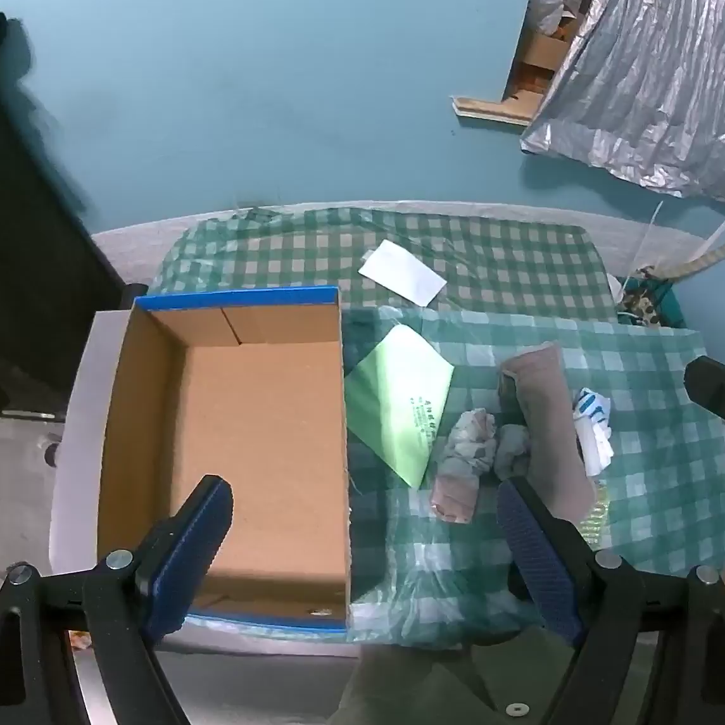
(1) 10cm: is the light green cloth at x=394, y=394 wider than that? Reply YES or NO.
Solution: YES
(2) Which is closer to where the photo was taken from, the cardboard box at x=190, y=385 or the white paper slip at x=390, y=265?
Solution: the cardboard box
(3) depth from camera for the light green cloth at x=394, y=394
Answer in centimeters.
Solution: 43.7cm
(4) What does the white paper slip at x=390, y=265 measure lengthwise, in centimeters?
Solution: 18.5cm
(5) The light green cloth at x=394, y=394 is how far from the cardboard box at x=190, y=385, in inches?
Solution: 9.6in
